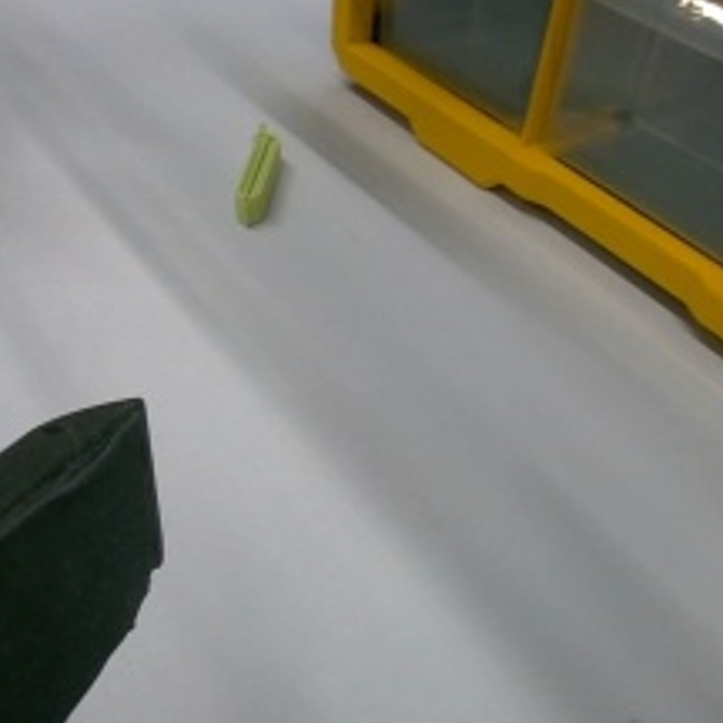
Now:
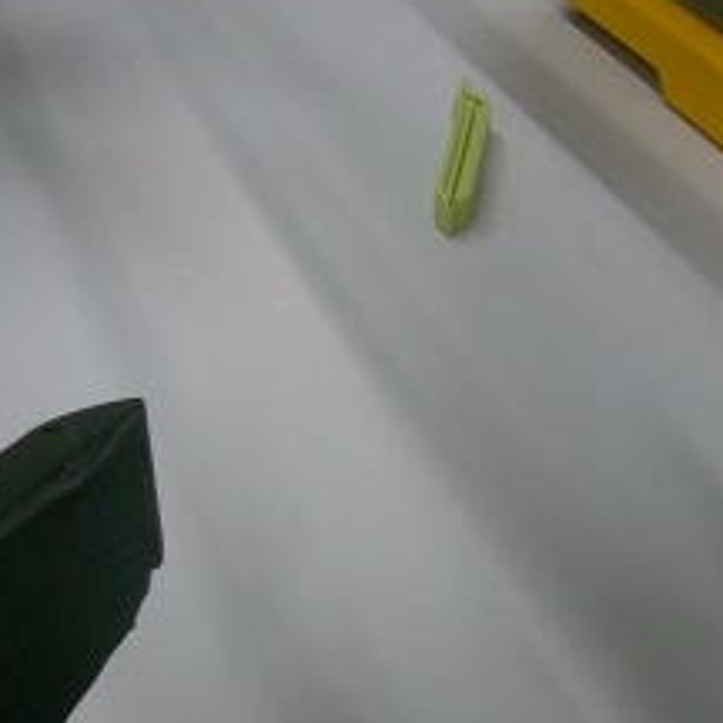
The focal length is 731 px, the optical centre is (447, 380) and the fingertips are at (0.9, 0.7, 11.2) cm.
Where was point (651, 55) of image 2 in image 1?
[406, 110]
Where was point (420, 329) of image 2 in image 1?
[234, 294]
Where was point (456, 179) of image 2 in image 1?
[251, 185]
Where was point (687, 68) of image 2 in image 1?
[430, 117]
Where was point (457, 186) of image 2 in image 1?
[251, 189]
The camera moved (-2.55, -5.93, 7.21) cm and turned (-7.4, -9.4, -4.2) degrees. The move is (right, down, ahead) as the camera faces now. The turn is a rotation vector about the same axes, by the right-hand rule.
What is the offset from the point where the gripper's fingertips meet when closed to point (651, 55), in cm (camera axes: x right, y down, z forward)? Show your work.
In image 1: (406, 110)
Lens distortion: small
Corrected for the turn = (406, 110) rotated by (7.4, 9.4, 4.2) degrees = (552, -4)
Parallax in x = 552 - 651 = -99 px
Pixels from centre = 552 - 447 = 105 px
Depth = (focal length * move right - pixels from centre * move ahead) / parallax = (731 * (-2.55) - 105 * 7.21) / (-99) = (-1864.05 - 757.05) / (-99) = -2621.1 / (-99) = 26.5 cm
Right of the camera = (x - centre x) * depth / focal length = (651 - 447) * 26.5 / 731 = 7.4 cm
Down from the camera = (y - centre y) * depth / focal length = (55 - 380) * 26.5 / 731 = -11.8 cm
From the fingertips = (right, down, depth) - fingertips = (7.4, -11.8, 26.5) - (0.9, 0.7, 11.2) = (6.5, -12.5, 15.3) cm
Between the fingers? no
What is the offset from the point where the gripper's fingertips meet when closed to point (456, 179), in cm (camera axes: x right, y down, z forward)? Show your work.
In image 1: (251, 185)
Lens distortion: small
Corrected for the turn = (251, 185) rotated by (7.4, 9.4, 4.2) degrees = (388, 77)
Parallax in y = 77 - 179 = -102 px
Pixels from centre = 77 - 380 = -303 px
Depth = (focal length * move down - pixels from centre * move ahead) / parallax = (731 * (-5.93) - (-303) * 7.21) / (-102) = (-4334.83 - (-2184.63)) / (-102) = -2150.2 / (-102) = 21.1 cm
Right of the camera = (x - centre x) * depth / focal length = (456 - 447) * 21.1 / 731 = 0.3 cm
Down from the camera = (y - centre y) * depth / focal length = (179 - 380) * 21.1 / 731 = -5.8 cm
From the fingertips = (right, down, depth) - fingertips = (0.3, -5.8, 21.1) - (0.9, 0.7, 11.2) = (-0.6, -6.5, 9.9) cm
Between the fingers? no
